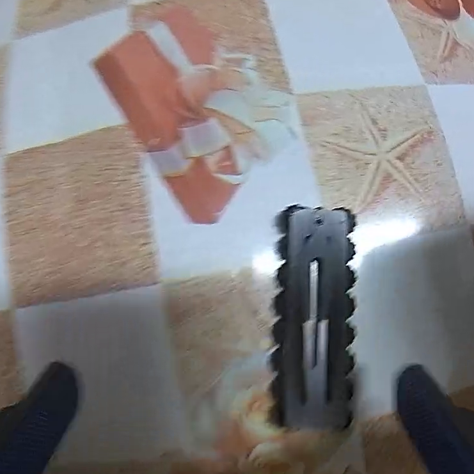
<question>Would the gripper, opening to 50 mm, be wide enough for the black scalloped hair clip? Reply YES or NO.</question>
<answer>YES</answer>
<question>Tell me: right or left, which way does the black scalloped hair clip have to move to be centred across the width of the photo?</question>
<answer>left</answer>
